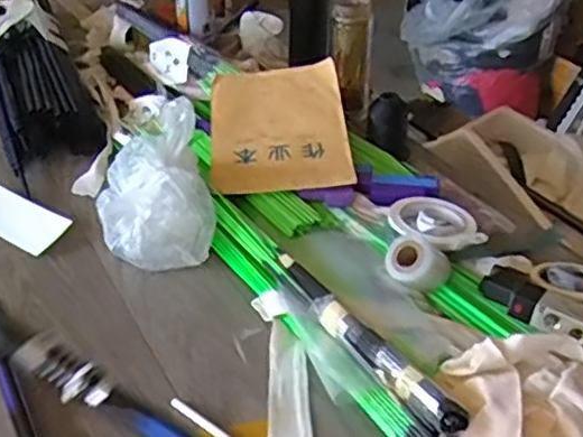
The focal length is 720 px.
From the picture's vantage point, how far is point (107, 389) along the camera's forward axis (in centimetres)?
51.2

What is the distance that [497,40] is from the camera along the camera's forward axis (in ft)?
8.48

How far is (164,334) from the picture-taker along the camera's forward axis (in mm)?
761

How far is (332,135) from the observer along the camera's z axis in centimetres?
97.8

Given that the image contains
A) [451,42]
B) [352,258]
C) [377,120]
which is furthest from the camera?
[451,42]

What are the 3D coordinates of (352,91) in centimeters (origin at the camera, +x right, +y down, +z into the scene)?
(9.4, -19.7, 111.7)

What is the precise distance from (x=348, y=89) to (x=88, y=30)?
1.900 feet

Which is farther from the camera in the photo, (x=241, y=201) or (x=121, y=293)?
(x=241, y=201)

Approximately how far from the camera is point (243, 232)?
0.83m

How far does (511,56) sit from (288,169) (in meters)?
1.93

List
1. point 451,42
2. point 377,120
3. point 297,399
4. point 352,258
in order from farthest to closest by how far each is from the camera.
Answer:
1. point 451,42
2. point 377,120
3. point 352,258
4. point 297,399

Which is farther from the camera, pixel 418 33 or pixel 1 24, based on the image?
pixel 418 33

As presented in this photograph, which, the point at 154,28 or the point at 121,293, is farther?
the point at 154,28

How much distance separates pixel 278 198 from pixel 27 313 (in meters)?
0.33

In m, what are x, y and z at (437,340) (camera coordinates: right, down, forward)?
(0.140, 0.117, 0.695)

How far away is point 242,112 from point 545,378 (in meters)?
0.57

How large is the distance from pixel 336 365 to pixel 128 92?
2.227 feet

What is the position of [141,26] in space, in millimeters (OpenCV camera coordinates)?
(-256, -328, 1221)

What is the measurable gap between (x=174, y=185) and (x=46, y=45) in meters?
0.53

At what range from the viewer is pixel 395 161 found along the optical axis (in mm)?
982

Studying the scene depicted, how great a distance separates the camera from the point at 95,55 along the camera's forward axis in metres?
1.30

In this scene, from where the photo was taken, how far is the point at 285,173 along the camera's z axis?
0.93 m

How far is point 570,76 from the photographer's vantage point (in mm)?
2617
